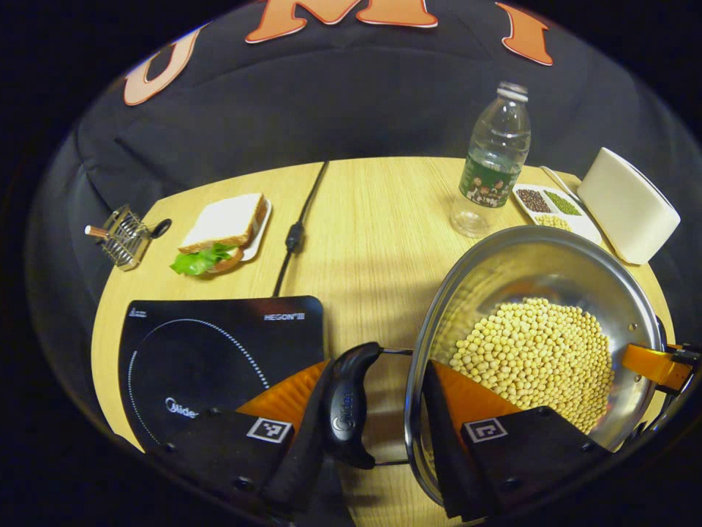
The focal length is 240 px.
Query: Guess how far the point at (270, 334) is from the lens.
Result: 16.3 centimetres
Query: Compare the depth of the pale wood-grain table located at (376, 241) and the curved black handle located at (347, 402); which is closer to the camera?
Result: the curved black handle
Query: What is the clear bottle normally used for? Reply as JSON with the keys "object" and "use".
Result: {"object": "clear bottle", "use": "holding drinks or other liquids"}
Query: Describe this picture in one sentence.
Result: A gripper reaches over a table holding a metal pot of round, pale yellow beans, a flat black cooktop, a sandwich and a clear bottle, with a dark cloth behind.
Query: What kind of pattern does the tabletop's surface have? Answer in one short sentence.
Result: It has a pale wood-grain pattern.
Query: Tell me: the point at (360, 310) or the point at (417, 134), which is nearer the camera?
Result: the point at (360, 310)
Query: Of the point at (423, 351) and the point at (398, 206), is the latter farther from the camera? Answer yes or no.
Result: yes
